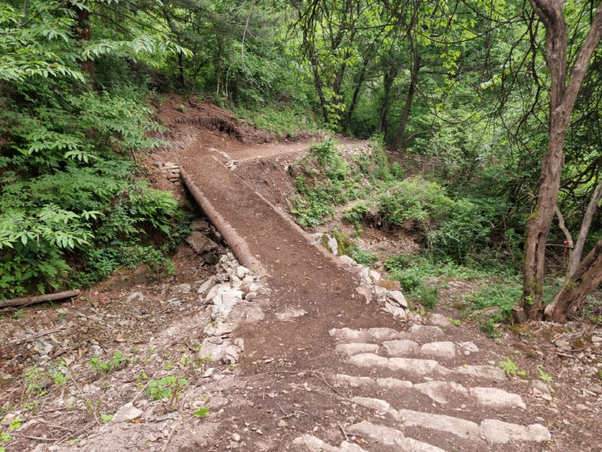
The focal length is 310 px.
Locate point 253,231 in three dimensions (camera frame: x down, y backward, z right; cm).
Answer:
(11, -647, -98)

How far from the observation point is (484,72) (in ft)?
14.2

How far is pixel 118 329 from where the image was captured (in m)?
4.89

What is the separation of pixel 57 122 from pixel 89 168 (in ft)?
2.69

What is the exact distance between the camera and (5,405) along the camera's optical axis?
3162 mm

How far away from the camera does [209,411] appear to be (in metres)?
2.69

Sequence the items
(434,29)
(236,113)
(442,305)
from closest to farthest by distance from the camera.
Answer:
(434,29)
(442,305)
(236,113)

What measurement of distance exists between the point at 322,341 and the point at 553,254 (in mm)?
7541

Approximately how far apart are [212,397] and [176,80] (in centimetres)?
1187

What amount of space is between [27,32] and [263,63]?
9.34m

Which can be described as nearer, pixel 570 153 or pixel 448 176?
pixel 570 153

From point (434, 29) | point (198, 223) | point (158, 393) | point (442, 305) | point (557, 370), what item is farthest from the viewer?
point (198, 223)

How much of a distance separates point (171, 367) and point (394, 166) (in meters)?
15.8

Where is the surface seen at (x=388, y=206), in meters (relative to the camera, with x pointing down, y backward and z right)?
(-0.71, -11.60, 3.21)

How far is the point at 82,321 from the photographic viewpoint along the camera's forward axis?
4859mm

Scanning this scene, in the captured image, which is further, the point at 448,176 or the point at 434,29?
the point at 448,176

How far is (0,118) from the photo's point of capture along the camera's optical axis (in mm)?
4629

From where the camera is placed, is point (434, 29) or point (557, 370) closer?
point (557, 370)

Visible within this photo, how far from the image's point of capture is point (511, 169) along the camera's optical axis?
861cm

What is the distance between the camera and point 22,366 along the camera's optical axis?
3881mm

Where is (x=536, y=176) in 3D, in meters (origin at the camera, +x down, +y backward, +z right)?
(-1.15, -7.39, 5.53)

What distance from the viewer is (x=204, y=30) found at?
978 centimetres

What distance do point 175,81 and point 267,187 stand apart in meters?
5.84
